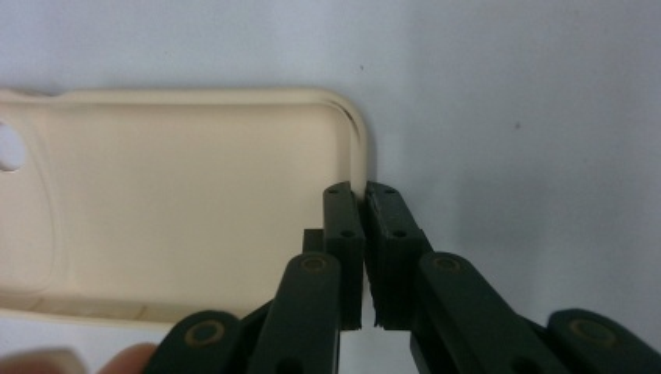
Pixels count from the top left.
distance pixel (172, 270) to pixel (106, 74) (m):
0.07
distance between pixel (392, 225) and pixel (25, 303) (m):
0.16
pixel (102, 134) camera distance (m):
0.11
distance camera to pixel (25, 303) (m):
0.14
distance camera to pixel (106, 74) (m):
0.11
